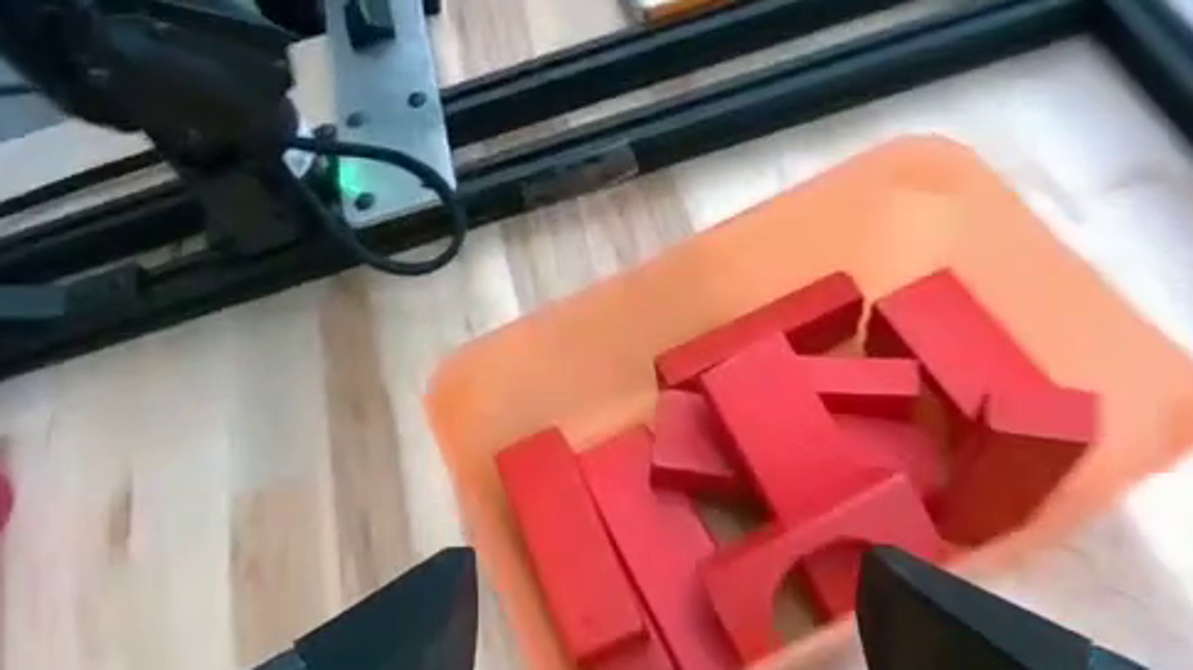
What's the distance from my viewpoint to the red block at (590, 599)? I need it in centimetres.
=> ~23.7 centimetres.
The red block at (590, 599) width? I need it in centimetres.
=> ~2.5 centimetres.
